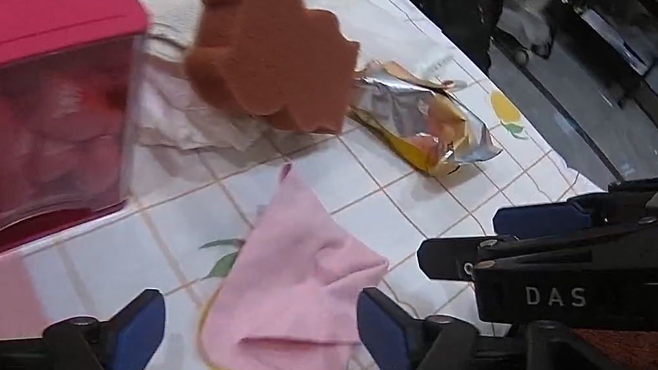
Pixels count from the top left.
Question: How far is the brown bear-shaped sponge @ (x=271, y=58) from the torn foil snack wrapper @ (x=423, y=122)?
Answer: 127 mm

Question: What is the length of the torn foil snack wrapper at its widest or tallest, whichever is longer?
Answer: 96 mm

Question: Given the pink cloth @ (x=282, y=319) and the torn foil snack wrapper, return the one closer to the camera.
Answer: the pink cloth

